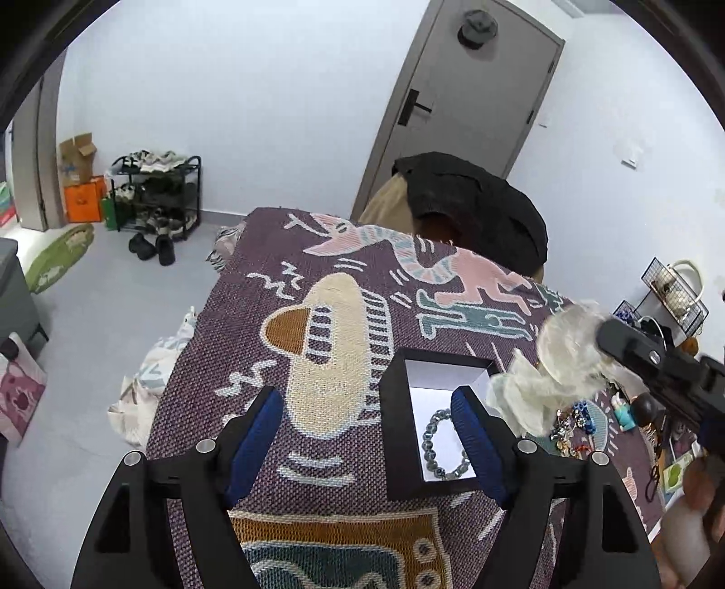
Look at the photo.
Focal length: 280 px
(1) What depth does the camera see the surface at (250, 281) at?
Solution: The depth of the surface at (250, 281) is 30.4 cm.
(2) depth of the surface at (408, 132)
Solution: From the viewpoint of this photo, the surface at (408, 132) is 131.6 cm away.
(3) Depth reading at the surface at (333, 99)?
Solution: From where the picture was taken, the surface at (333, 99) is about 116.5 cm away.
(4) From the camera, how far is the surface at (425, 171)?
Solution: Looking through the camera, the surface at (425, 171) is about 59.7 cm away.
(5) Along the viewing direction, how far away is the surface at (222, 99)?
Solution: The distance from the camera to the surface at (222, 99) is 105.0 cm.
